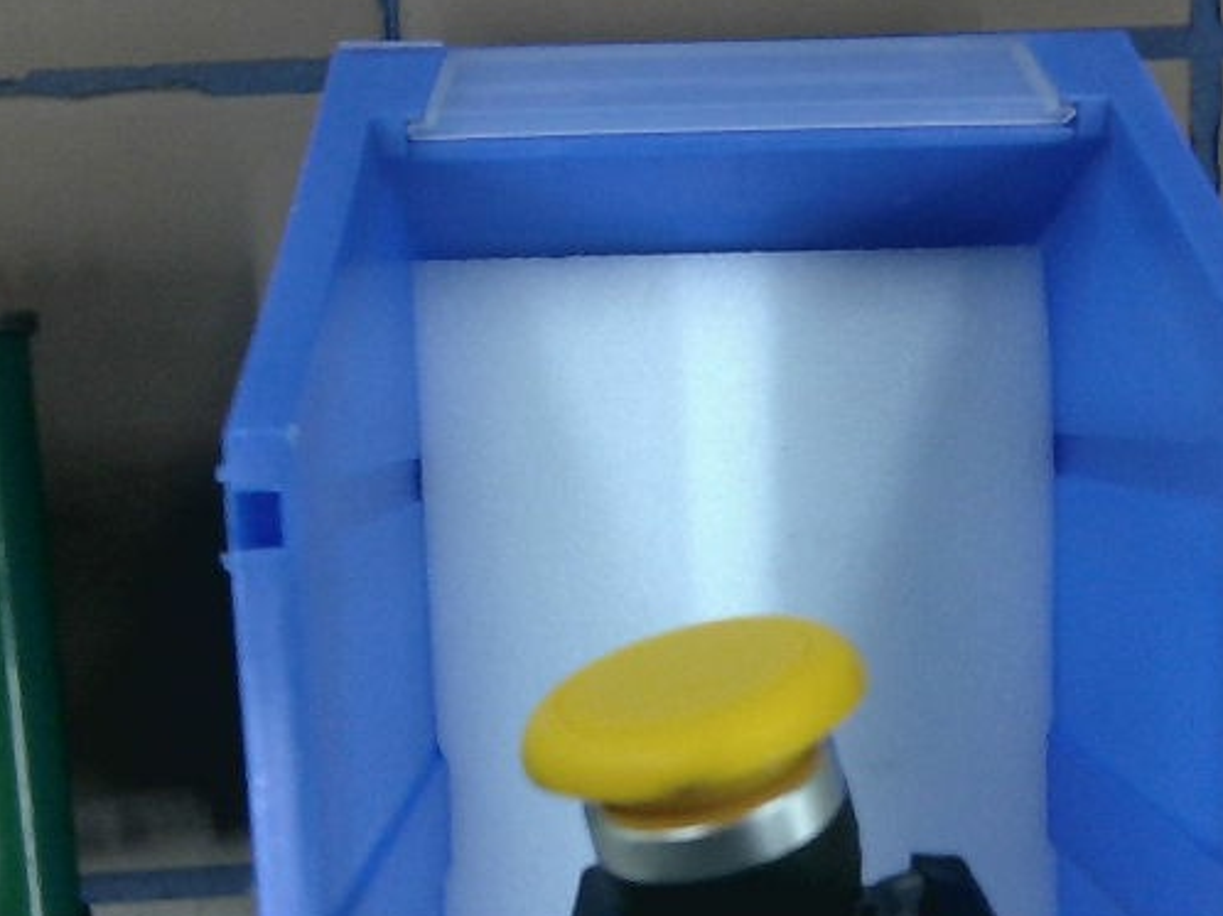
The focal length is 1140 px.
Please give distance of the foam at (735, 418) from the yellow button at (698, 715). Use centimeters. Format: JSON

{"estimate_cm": 18.2}

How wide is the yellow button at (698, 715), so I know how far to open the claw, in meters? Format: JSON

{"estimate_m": 0.044}

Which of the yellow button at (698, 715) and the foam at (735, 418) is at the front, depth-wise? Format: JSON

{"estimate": "yellow button"}

